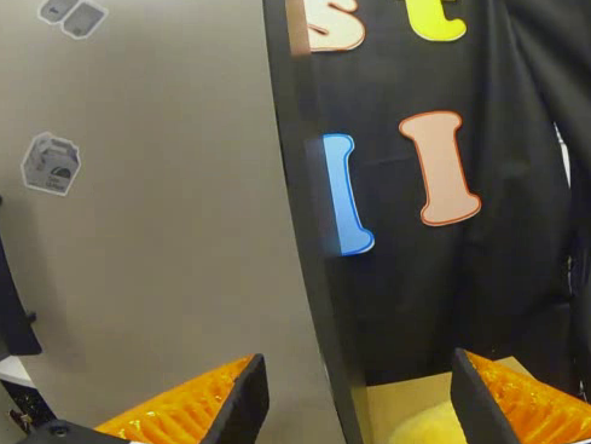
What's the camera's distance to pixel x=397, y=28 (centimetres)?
85.3 centimetres
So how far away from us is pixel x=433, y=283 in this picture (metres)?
0.852 metres
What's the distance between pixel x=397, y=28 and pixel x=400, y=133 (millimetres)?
335 millimetres
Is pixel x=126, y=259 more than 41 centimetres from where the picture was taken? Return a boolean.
false
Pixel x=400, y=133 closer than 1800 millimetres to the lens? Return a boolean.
true
